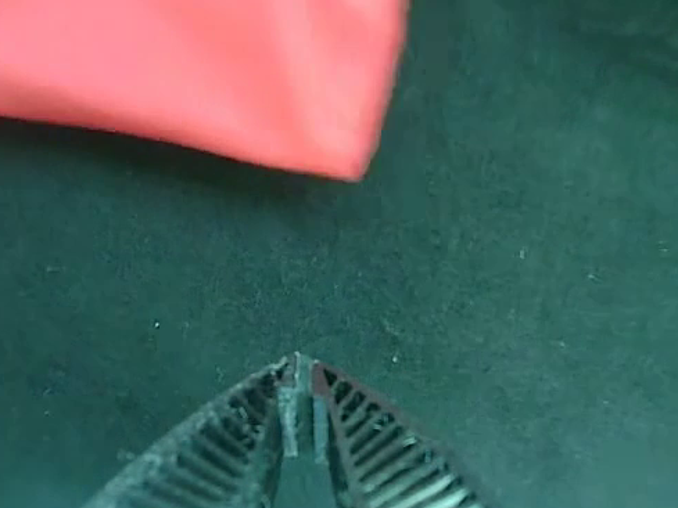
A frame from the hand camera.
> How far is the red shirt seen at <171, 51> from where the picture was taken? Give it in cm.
19.7 cm
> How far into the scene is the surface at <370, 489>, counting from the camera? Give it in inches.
3.5 in
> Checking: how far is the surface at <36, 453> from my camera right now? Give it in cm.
21.2 cm
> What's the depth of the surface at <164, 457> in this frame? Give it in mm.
94 mm
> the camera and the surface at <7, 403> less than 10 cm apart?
no
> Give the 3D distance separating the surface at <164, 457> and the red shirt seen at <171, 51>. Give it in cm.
14.1 cm
